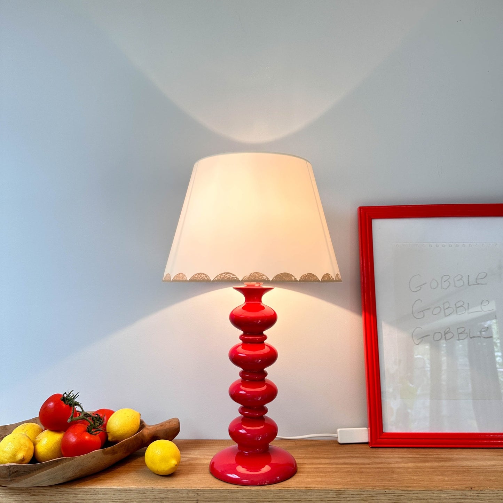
Depth reading at the white electrical cord in centimetres? Round it.
Approximately 119 centimetres

Estimate depth: the tomato on the vine at (59, 411). I need it in centimetres. Round it.
Approximately 102 centimetres

Camera-to-round lamp foot range in centimetres? Round it.
Approximately 102 centimetres

What's the distance from my viewpoint to the glossy red lamp stand in centimetres? Round it.
Approximately 104 centimetres

